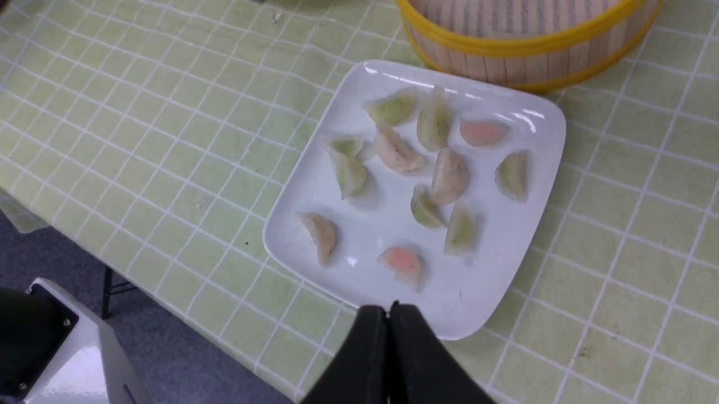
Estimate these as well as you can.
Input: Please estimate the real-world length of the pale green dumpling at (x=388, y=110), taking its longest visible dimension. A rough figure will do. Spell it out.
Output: five centimetres
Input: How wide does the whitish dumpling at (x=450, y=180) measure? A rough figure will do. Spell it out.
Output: three centimetres
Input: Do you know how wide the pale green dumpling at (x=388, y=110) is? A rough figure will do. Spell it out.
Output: three centimetres
